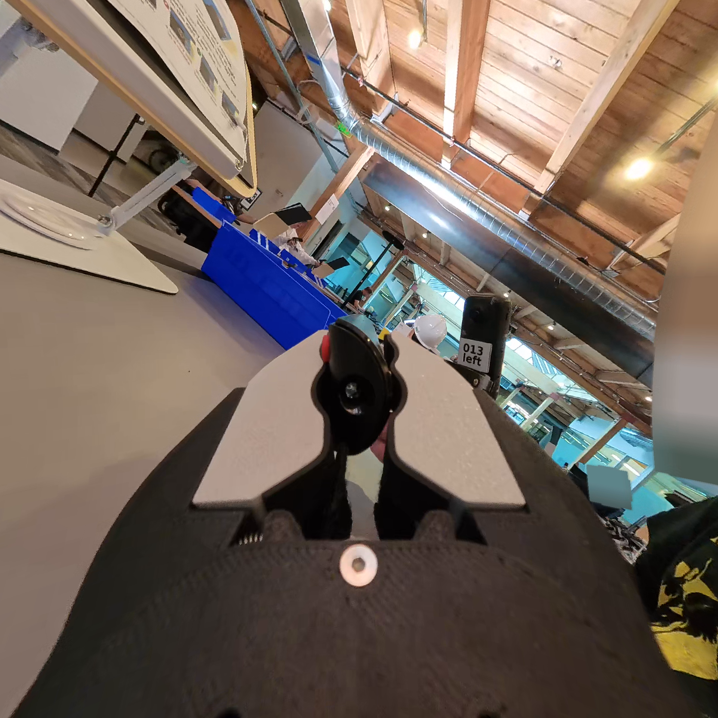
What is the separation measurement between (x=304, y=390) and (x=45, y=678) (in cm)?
6.6

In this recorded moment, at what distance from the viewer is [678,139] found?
2.334m

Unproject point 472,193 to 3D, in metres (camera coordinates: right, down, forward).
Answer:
(1.384, -2.020, 3.686)

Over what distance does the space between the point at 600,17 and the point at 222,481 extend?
3525mm

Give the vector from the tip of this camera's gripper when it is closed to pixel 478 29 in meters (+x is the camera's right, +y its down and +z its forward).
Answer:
(1.015, -2.791, 2.417)

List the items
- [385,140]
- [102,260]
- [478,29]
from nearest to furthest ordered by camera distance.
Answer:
[102,260]
[478,29]
[385,140]

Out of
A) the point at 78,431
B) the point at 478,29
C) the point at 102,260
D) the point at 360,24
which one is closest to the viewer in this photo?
the point at 78,431

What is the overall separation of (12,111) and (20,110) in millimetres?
64

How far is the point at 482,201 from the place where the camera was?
12.029 feet

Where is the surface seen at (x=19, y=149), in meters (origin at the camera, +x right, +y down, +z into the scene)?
(-3.198, -1.975, 2.839)

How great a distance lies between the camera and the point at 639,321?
10.843ft

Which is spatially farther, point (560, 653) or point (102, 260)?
point (102, 260)

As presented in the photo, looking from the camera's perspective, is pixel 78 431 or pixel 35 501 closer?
pixel 35 501

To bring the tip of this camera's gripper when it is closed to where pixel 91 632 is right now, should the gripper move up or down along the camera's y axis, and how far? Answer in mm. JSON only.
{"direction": "down", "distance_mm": 51}

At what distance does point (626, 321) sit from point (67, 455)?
4.542 m

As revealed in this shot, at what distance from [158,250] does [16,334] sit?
1.241 feet

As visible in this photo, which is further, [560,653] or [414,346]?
[414,346]

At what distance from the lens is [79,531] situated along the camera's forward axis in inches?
4.85

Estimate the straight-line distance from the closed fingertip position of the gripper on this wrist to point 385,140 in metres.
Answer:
4.761

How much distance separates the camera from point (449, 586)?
1.83 inches

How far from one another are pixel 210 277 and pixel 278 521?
1.955ft

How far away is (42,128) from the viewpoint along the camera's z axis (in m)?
3.228

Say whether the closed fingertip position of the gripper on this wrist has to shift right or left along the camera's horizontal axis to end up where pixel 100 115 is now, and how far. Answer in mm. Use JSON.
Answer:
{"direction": "left", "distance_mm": 3439}

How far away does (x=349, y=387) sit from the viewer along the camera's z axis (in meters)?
0.098

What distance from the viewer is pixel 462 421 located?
0.081m

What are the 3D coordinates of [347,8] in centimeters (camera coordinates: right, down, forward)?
(-11.2, -344.0, 295.9)

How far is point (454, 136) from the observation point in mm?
3533
